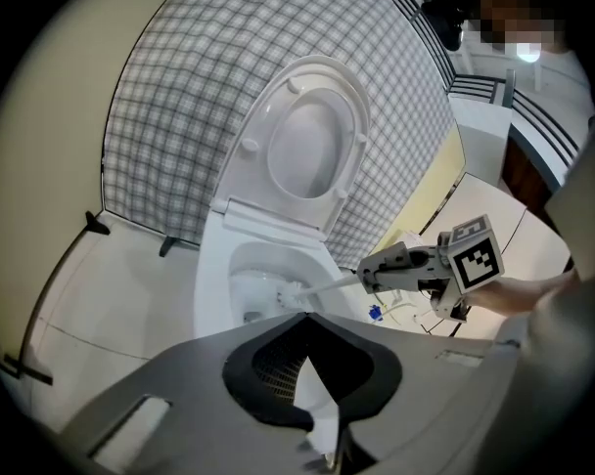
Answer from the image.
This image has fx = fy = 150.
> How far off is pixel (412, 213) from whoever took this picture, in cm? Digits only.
113.6
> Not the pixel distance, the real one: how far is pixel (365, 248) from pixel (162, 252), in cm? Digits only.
138.6
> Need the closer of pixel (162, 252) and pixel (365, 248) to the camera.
pixel (162, 252)
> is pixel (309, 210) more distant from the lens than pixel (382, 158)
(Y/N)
N.
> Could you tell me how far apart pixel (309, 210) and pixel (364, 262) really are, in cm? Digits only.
24.3
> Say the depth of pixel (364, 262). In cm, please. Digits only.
26.0
